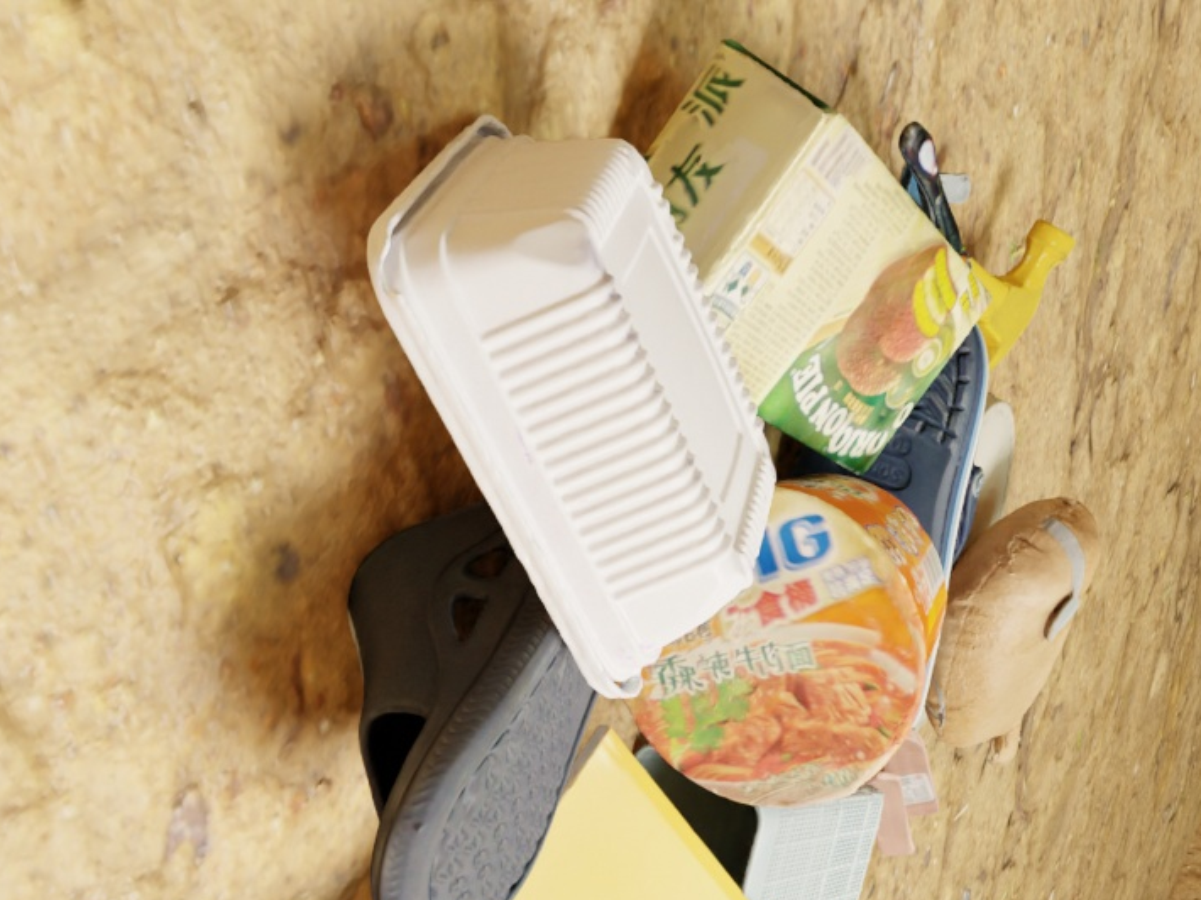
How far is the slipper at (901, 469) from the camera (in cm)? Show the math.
Edge pixels: (782, 477), (980, 337)
Physical size parallel to the image plane ≈ 13.3 cm
Size in the image = sqrt((980 - 782)^2 + (477 - 337)^2) = 242 px
Focal length ≈ 1550 px
Distance = focal length * physical size / size in the image = 1550 * 13.3 / 242 = 85.2 cm
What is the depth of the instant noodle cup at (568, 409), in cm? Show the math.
Edge pixels: (458, 134), (719, 612)
Physical size parallel to the image plane ≈ 18.0 cm
Size in the image = sqrt((719 - 458)^2 + (612 - 134)^2) = 545 px
Distance = focal length * physical size / size in the image = 1550 * 18.0 / 545 = 51.2 cm
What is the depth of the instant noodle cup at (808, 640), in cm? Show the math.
Edge pixels: (912, 511), (714, 793)
Physical size parallel to the image plane ≈ 16.4 cm
Size in the image = sqrt((912 - 714)^2 + (793 - 511)^2) = 345 px
Distance = focal length * physical size / size in the image = 1550 * 16.4 / 345 = 73.7 cm
